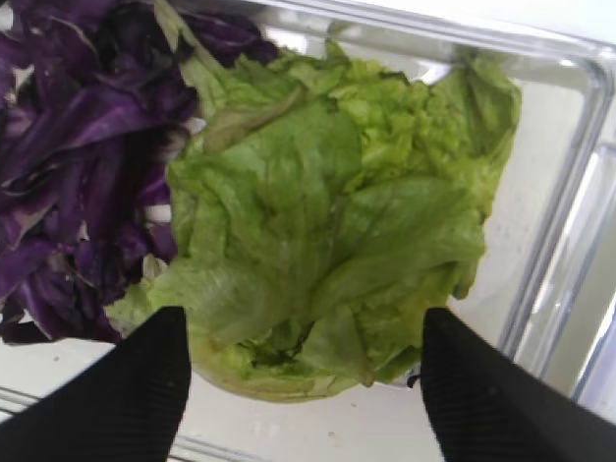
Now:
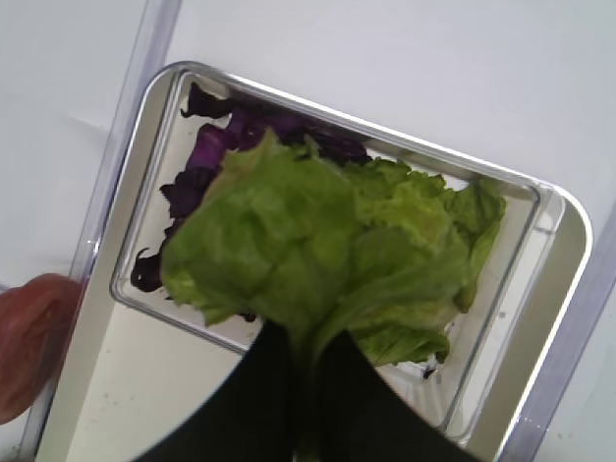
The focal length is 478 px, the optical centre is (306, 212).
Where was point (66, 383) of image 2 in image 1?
out of view
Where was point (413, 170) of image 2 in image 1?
[352, 61]
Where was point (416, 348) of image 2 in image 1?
[389, 361]
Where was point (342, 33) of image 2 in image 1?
out of view
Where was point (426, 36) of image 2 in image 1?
out of view
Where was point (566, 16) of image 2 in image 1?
out of view
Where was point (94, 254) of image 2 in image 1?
out of view
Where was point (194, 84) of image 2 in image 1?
out of view
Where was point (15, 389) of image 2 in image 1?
out of view
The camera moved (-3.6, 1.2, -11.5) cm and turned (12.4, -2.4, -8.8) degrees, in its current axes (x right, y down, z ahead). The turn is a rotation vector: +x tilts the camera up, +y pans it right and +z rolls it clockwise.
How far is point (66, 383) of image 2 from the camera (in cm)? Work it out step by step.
In image 1: out of view, so can't triangulate
Depth by eye ≈ 31.4 cm
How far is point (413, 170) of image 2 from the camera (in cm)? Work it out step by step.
In image 1: (352, 61)
Lens distortion: small
With the camera's turn undone = (352, 61) rotated by (-12.4, 2.4, 8.8) degrees = (384, 178)
Disparity in x = 384 - 413 = -29 px
Pixels from centre = 384 - 306 = 78 px
Depth = (focal length × move right - pixels from centre × move ahead) / disparity = (478 × (-3.6) - 78 × (-11.5)) / (-29) = (-1720.8 - (-897)) / (-29) = -823.8 / (-29) = 28.4 cm
